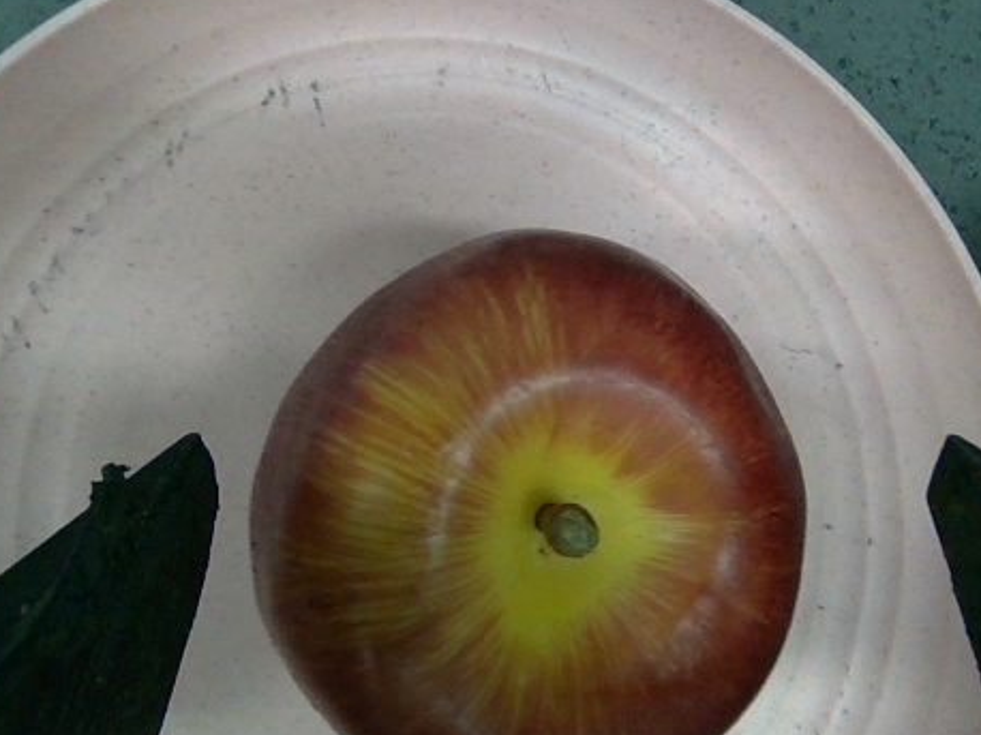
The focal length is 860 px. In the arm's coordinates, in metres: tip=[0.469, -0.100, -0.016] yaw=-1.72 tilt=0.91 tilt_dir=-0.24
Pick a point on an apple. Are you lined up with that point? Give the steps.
Apple: pixel (530, 631)
Spot straight below the gripper: (569, 466)
Error right in the picture ≈ -0.004 m
Error up in the picture ≈ -0.019 m
Picture right, in the arm's axes = (cos(yaw), sin(yaw)) = (cos(-1.72), sin(-1.72)) = (-0.149, -0.989)
Picture up, in the arm's axes = (-sin(yaw), cos(yaw)) = (0.989, -0.149)
Move = error right × picture right + error up × picture up = -0.004 × (-0.149, -0.989) + (-0.019) × (0.989, -0.149) = (-0.018, 0.007) m
Target = tip + move = (0.469, -0.100) + (-0.018, 0.007) = (0.451, -0.093) m
Length of the move = √((-0.018)² + 0.007²) = 0.019 m
Lined up (within 0.02 m)? 0.019 < 0.02, so yes
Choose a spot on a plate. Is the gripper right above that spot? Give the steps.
Plate: pixel (442, 103)
Spot straight below the gripper: (569, 466)
Error right in the picture ≈ -0.014 m
Error up in the picture ≈ 0.085 m
Picture right, in the arm's axes = (cos(yaw), sin(yaw)) = (cos(-1.72), sin(-1.72)) = (-0.149, -0.989)
Picture up, in the arm's axes = (-sin(yaw), cos(yaw)) = (0.989, -0.149)
Move = error right × picture right + error up × picture up = -0.014 × (-0.149, -0.989) + 0.085 × (0.989, -0.149) = (0.086, 0.001) m
Target = tip + move = (0.469, -0.100) + (0.086, 0.001) = (0.555, -0.099) m
Length of the move = √(0.086² + 0.001²) = 0.086 m
Lined up (within 0.02 m)? 0.086 ≥ 0.02, so no
